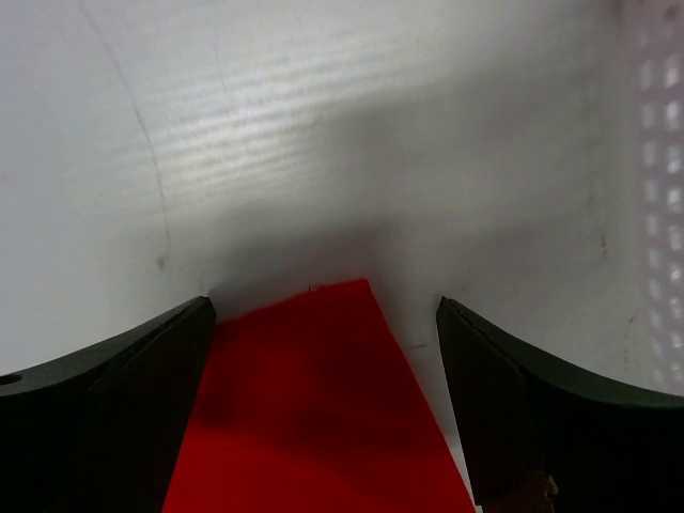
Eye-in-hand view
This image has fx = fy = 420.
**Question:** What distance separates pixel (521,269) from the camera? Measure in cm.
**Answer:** I'd say 15.0 centimetres.

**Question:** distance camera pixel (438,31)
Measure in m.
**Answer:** 0.128 metres from the camera.

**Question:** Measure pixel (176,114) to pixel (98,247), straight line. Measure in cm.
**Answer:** I get 5.4 centimetres.

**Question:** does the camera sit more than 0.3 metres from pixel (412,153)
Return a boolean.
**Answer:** false

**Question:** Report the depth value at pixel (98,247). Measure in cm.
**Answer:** 14.6 centimetres from the camera.

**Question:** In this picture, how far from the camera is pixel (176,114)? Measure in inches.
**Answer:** 5.3 inches or so.

